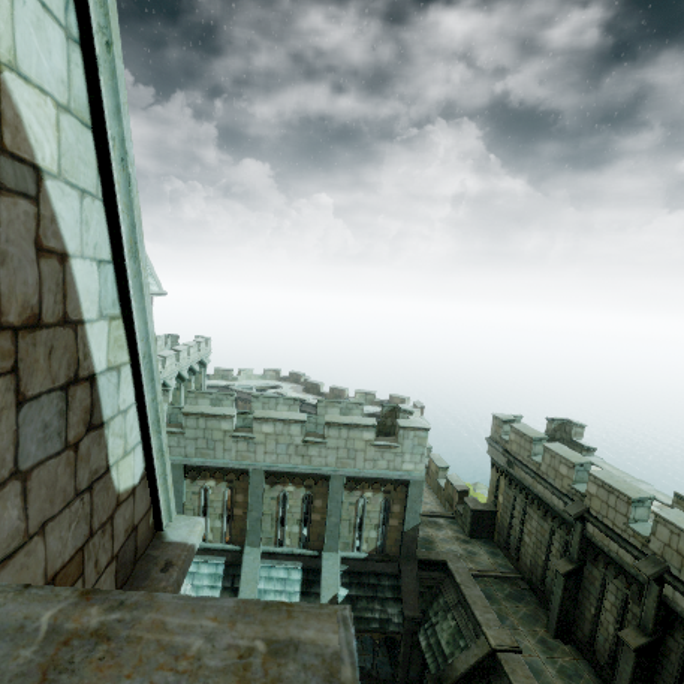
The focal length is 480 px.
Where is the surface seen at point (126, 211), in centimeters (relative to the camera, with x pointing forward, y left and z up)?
(285, 130, 77)

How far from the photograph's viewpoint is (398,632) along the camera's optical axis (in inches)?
717

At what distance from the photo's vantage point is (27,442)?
6.48ft

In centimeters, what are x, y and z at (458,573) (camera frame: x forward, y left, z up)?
(1862, -455, -925)

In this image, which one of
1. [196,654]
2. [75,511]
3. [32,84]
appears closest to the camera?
[196,654]

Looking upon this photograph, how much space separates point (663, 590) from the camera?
41.3ft

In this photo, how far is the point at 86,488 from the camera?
258cm

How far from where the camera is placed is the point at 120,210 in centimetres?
276

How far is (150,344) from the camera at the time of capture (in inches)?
131

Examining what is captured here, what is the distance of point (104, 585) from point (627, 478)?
2172 centimetres

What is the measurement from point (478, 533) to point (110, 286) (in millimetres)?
23830

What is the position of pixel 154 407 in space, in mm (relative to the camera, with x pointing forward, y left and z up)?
(3563, 1459, -523)

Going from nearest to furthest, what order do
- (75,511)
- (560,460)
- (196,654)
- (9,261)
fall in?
(196,654)
(9,261)
(75,511)
(560,460)

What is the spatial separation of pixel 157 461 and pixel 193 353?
32.4 metres

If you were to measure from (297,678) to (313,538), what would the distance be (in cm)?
2003

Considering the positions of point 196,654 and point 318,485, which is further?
point 318,485

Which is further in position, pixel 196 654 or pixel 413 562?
pixel 413 562

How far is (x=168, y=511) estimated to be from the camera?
411cm

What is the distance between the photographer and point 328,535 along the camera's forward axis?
18.9m

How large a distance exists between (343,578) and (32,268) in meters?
19.8

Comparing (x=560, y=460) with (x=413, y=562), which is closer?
(x=560, y=460)

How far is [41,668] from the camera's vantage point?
0.60 metres

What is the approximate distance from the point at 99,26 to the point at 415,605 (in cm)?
2019
